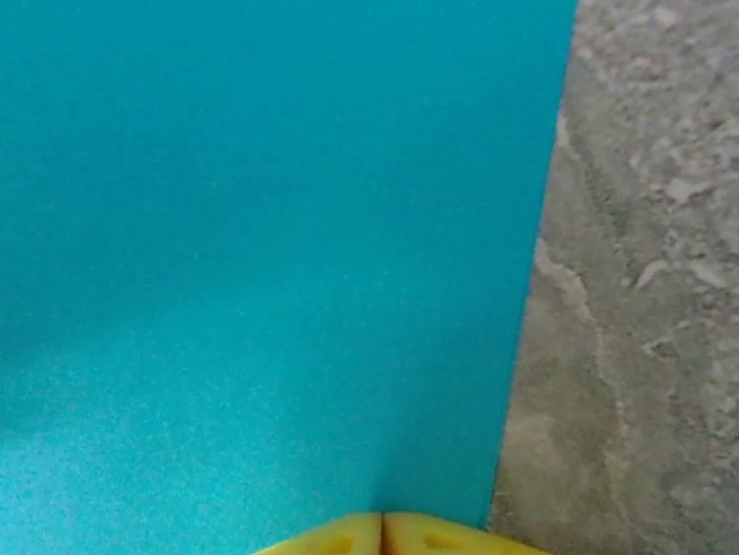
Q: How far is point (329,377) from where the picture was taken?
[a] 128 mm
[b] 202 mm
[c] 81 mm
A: [c]
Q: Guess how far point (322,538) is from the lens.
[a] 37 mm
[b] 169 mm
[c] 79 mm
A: [c]
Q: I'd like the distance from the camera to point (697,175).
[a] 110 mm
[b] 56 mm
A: [b]
